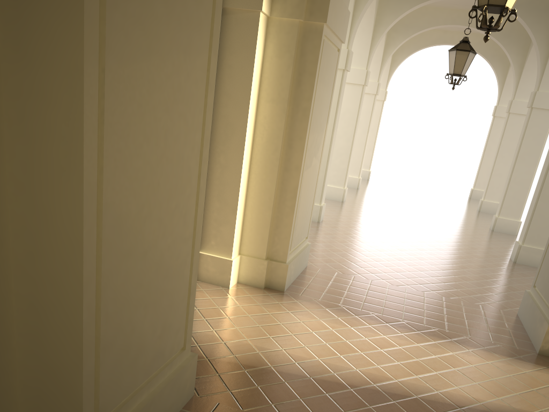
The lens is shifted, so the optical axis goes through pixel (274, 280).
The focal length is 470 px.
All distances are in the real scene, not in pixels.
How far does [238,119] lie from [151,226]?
11.8 ft

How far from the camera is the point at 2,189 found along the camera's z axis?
2.34 m

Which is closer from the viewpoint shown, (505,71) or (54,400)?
(54,400)

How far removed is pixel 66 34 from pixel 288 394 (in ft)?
11.1

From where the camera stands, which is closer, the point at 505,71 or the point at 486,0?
the point at 486,0

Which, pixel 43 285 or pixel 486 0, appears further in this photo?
pixel 486 0

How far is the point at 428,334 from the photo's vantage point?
6249 millimetres

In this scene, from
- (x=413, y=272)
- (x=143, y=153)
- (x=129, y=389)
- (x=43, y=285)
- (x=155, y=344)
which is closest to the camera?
(x=43, y=285)

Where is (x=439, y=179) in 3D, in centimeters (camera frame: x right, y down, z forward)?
(981, -599, 2785)

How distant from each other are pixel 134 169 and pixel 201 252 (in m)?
4.15

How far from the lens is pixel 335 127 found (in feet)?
36.9

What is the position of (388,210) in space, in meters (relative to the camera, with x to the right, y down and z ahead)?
(3.70, -2.29, 15.17)

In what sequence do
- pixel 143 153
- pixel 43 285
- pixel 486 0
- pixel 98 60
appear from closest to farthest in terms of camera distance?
pixel 98 60 → pixel 43 285 → pixel 143 153 → pixel 486 0

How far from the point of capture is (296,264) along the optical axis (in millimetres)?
7346

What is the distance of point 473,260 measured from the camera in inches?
411

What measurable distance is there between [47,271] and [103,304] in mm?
340

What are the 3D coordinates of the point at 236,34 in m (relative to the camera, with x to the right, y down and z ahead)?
(-0.47, -3.03, 5.78)

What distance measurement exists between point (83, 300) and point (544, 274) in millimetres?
6570

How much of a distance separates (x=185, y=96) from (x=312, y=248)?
6.69 metres

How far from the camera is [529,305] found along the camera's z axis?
7006mm

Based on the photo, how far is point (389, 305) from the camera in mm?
7059

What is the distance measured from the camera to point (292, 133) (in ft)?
20.7

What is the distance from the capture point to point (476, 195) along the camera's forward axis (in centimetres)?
2117
